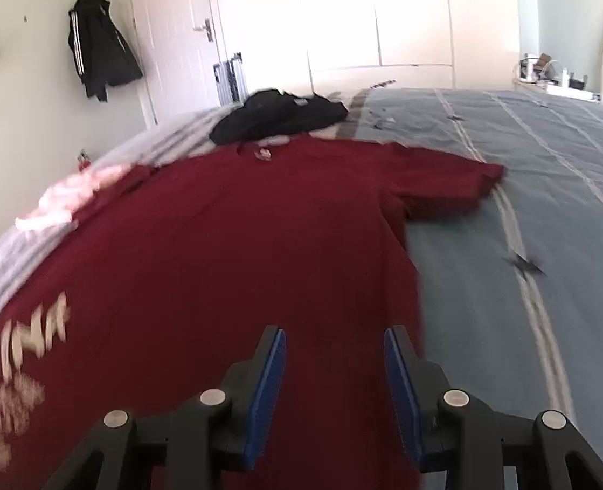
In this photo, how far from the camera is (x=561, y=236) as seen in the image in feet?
0.955

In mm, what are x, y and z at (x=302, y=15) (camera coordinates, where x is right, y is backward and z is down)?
(-24, -1503, -1243)

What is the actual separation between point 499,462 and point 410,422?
2.7cm

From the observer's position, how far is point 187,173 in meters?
0.618

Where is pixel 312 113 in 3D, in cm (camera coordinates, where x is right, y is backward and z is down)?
(2.2, -73.7, -30.7)

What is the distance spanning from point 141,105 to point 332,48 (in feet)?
6.316

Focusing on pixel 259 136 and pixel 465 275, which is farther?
pixel 259 136

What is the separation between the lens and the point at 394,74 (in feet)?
5.176

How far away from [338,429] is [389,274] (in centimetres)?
14.3

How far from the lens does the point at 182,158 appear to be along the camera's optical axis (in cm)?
71.9

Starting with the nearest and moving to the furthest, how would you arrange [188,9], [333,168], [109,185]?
[333,168], [109,185], [188,9]

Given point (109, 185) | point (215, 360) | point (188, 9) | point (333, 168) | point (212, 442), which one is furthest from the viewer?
point (188, 9)

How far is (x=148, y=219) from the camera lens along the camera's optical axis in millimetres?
476

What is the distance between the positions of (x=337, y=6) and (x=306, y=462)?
188.8 centimetres

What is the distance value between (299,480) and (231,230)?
28.8 cm

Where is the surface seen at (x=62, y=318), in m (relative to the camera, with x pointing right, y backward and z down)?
(-0.275, -0.302, 0.081)

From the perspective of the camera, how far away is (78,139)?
6.545 ft

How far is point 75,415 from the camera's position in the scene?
0.210m

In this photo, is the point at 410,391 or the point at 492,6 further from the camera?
the point at 492,6

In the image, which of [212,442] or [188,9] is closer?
[212,442]

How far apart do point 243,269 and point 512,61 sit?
184.5cm

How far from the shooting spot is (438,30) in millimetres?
1371

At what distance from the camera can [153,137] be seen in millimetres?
1080
